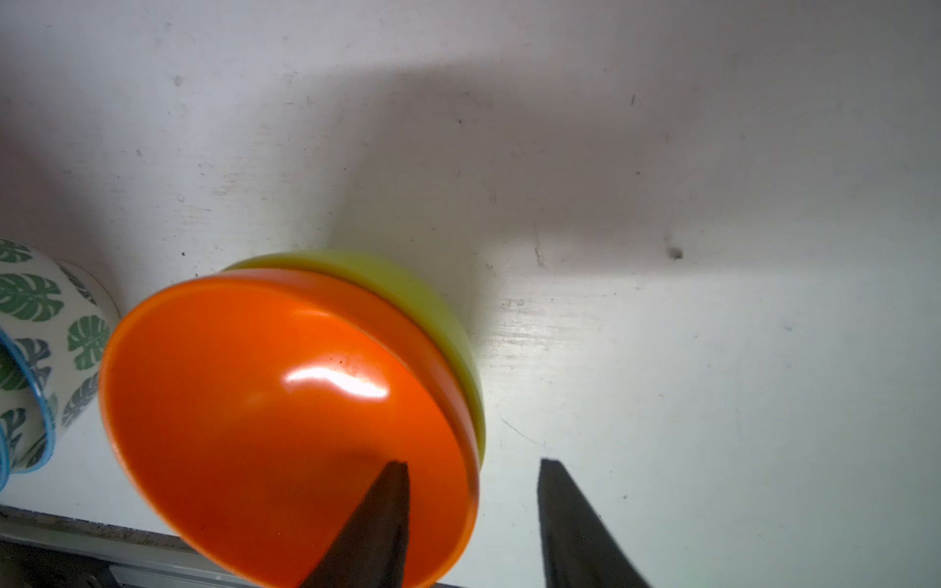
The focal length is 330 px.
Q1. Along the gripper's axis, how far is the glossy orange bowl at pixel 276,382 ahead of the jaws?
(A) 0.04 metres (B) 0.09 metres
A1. (A) 0.04 metres

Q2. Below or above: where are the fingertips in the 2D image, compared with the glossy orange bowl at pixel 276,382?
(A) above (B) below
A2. (B) below

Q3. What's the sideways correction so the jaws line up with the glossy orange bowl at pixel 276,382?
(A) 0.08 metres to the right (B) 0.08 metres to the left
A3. (B) 0.08 metres to the left

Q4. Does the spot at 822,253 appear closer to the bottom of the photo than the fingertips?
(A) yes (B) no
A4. (B) no

